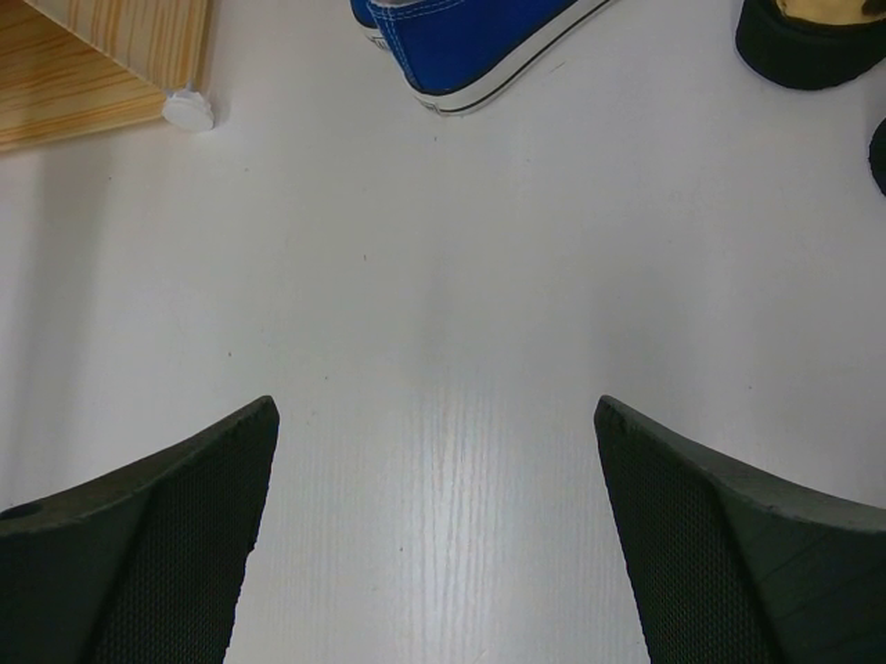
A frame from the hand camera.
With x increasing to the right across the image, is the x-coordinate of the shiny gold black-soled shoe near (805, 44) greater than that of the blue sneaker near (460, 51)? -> yes
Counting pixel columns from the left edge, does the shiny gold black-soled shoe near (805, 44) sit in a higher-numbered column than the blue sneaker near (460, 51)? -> yes
